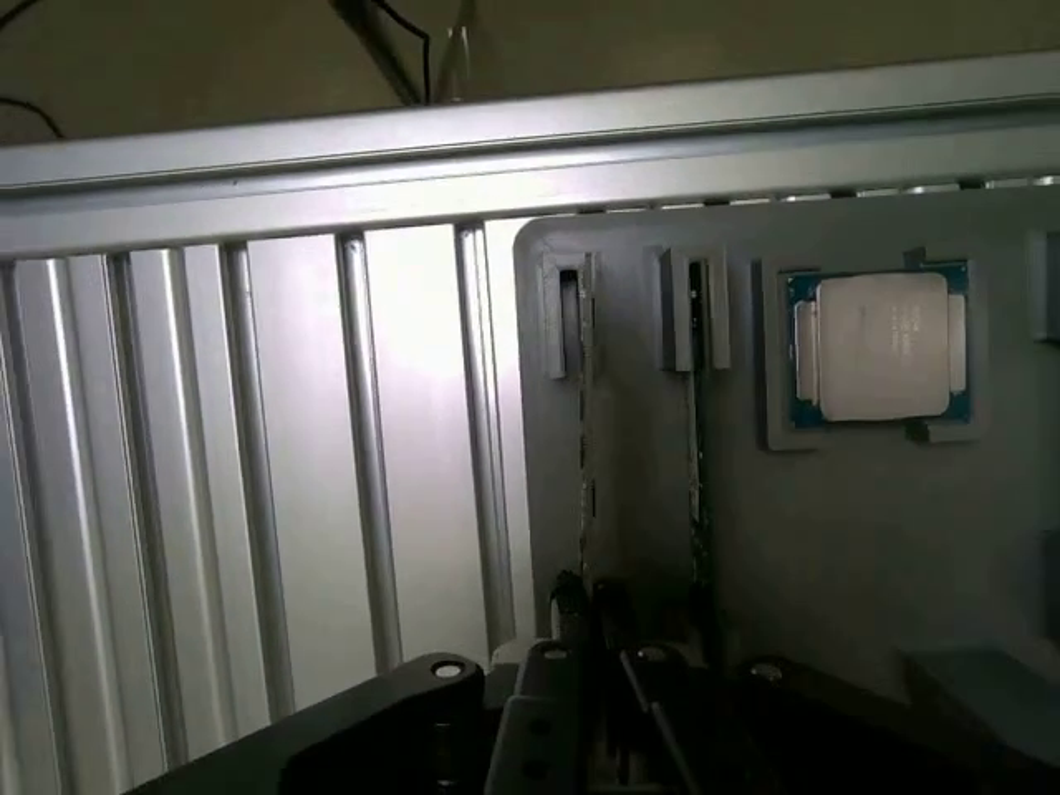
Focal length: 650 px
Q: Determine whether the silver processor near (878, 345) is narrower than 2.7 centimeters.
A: no
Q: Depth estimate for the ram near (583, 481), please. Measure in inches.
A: 7.5
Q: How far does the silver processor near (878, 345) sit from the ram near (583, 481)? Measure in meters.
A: 0.092
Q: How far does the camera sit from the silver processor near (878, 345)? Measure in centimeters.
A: 18.4
